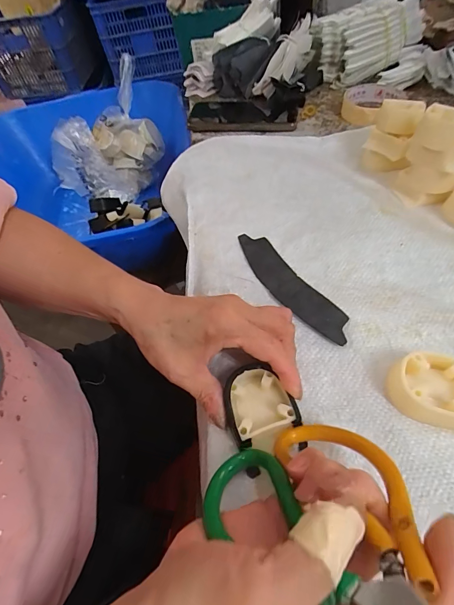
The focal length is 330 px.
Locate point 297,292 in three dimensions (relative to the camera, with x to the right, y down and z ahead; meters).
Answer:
(0.064, -0.008, 0.296)

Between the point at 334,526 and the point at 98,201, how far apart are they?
0.664 meters

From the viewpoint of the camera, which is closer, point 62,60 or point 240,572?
point 240,572

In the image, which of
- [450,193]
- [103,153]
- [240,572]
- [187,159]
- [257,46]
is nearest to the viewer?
[240,572]

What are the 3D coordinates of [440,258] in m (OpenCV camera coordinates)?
(0.196, -0.040, 0.296)

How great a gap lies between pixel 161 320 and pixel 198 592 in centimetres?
15.0

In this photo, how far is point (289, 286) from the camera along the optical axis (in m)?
0.301

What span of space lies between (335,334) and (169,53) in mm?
1824

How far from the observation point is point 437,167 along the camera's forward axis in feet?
1.068

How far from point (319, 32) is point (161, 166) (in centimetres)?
43.1

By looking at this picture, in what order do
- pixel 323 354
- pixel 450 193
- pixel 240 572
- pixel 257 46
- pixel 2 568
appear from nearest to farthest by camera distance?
pixel 240 572, pixel 2 568, pixel 323 354, pixel 450 193, pixel 257 46

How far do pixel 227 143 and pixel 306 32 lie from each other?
282 mm

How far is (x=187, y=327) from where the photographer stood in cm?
22.3

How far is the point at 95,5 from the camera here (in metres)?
1.502

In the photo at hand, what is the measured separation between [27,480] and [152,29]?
1893 mm

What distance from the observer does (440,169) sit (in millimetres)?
326

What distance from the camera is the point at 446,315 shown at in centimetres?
26.7

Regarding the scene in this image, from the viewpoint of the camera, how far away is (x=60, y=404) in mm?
267

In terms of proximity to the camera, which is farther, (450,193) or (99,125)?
(99,125)

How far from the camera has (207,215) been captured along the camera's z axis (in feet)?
1.252

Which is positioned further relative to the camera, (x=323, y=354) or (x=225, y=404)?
(x=323, y=354)

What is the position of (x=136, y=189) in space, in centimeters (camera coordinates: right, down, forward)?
(-22.0, -27.7, 83.2)

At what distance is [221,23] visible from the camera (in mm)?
550
